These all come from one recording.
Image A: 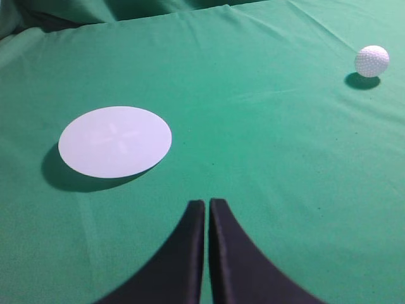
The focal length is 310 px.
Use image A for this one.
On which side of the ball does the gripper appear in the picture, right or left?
left
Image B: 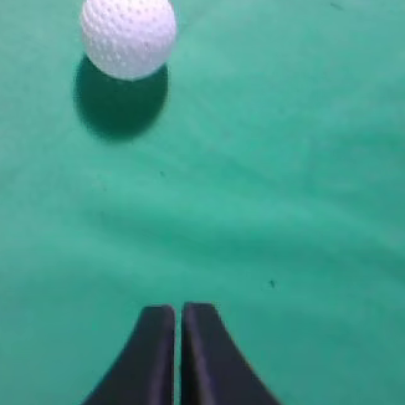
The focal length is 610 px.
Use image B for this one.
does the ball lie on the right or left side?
left
